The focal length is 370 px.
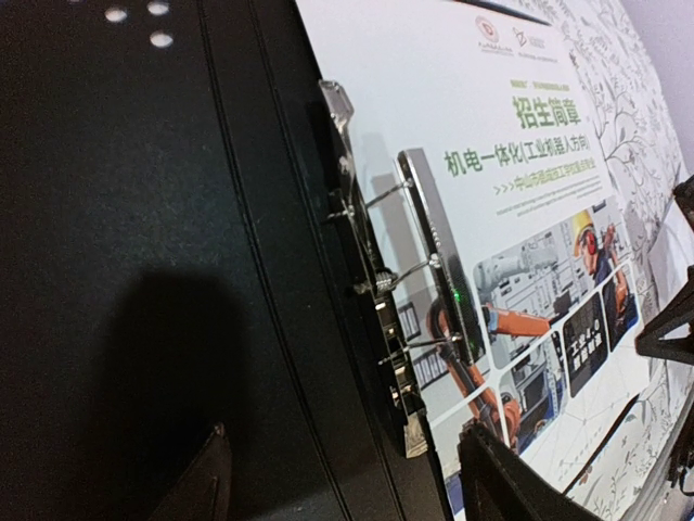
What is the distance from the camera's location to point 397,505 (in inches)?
4.60

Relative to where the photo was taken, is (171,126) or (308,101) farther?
(308,101)

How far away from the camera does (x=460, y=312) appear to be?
10.5cm

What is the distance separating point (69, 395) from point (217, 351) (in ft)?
0.151

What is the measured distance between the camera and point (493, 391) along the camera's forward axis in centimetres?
14.0

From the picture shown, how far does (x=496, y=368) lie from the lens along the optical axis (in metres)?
0.142

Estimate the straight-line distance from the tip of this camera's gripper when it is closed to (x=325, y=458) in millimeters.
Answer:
21

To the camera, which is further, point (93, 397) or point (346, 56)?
point (346, 56)

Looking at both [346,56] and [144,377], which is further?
[346,56]

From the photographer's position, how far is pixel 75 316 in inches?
3.20

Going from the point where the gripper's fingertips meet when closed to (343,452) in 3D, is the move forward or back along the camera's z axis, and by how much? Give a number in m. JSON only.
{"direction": "forward", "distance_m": 0.018}

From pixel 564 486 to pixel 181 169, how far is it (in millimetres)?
253

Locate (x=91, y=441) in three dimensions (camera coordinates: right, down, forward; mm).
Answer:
(-71, 52, 78)

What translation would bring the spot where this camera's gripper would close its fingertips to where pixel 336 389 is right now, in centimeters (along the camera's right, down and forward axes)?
(-0.3, -1.0, 1.9)

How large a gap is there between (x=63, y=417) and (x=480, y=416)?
149 millimetres

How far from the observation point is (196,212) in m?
0.099

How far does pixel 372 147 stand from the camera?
127 millimetres

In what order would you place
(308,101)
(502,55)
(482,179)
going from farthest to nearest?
(502,55) → (482,179) → (308,101)

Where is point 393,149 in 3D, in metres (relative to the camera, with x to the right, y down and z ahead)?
(0.018, -0.039, 0.130)

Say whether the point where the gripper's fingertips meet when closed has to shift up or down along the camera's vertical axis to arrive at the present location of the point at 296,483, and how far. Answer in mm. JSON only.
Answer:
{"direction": "down", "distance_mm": 20}

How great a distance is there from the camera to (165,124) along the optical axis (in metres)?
0.097

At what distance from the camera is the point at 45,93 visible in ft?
0.262

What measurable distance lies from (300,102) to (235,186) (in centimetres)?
3.8

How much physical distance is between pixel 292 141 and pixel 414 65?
7.1 centimetres

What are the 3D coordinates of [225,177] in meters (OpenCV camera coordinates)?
(-0.035, -0.023, 0.104)

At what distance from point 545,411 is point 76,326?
0.200 m

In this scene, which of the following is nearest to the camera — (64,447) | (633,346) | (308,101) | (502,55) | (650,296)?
(64,447)
